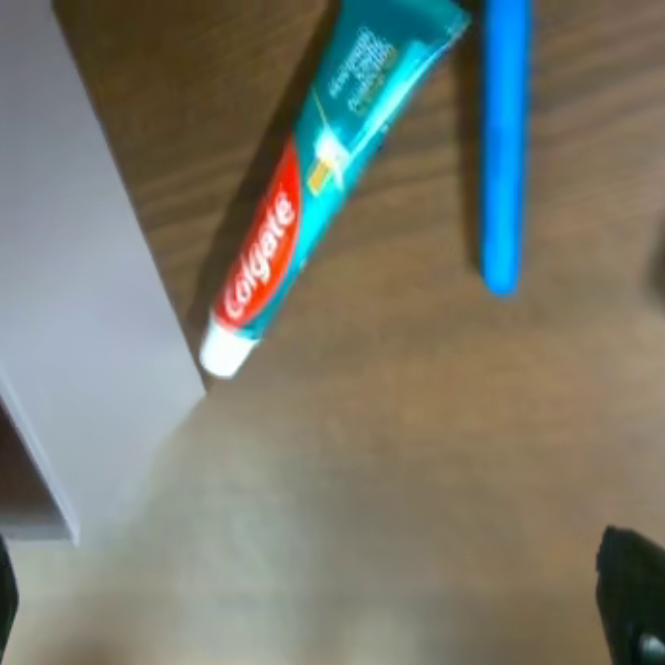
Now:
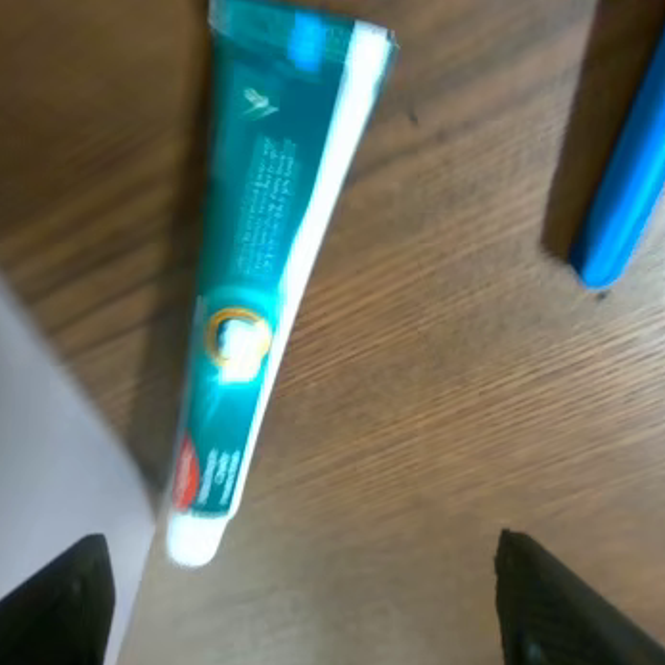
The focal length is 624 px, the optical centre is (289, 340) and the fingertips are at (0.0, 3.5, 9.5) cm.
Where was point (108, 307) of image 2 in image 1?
[191, 190]
